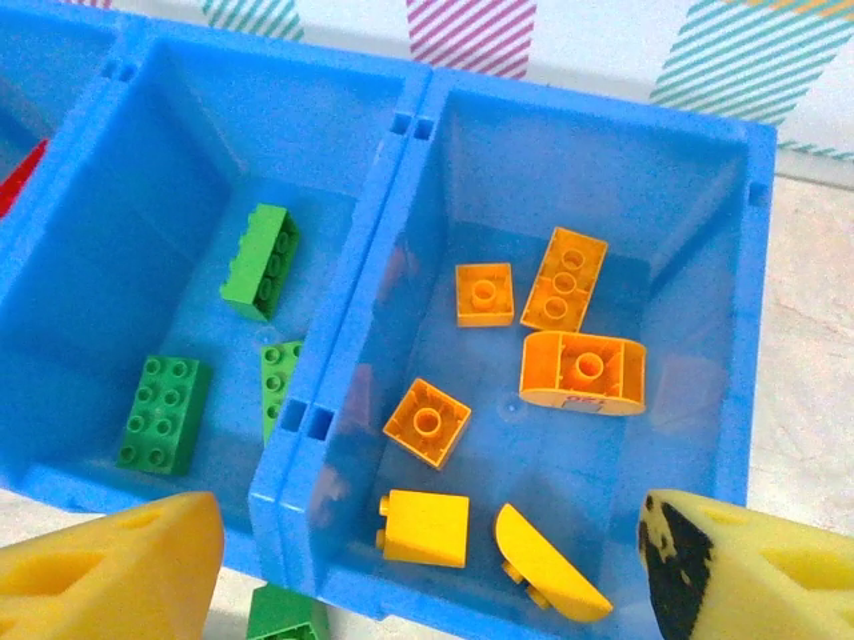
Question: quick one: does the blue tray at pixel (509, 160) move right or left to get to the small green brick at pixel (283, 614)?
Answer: Left.

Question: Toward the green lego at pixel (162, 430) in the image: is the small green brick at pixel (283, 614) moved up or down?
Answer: Up.

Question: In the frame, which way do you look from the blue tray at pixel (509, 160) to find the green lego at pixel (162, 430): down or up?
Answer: Down.

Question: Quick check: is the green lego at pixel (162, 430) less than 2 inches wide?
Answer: Yep.

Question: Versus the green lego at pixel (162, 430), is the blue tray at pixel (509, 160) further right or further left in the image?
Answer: Right.

